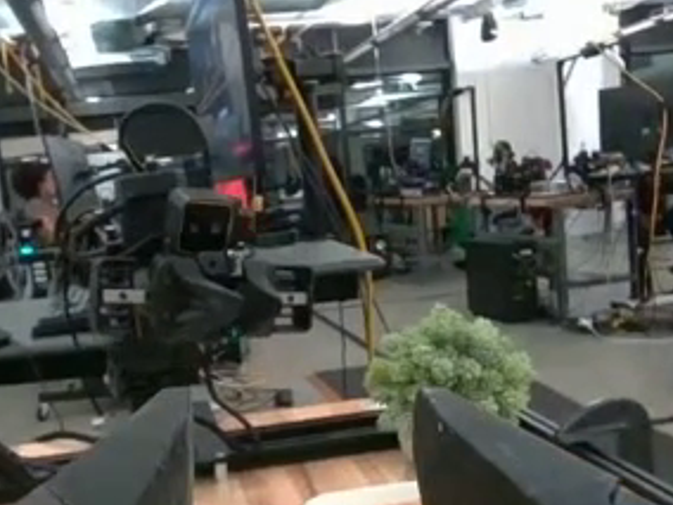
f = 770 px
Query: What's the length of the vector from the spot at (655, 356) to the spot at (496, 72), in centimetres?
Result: They're about 226 cm apart.
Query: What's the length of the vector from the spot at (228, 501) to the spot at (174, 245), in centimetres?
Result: They're about 25 cm apart.
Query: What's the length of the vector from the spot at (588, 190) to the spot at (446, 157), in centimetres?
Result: They're about 108 cm apart.
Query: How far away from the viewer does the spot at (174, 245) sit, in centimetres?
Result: 59 cm.
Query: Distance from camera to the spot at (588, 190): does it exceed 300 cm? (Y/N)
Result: Y
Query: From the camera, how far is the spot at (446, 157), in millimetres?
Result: It's roughly 5429 mm from the lens.
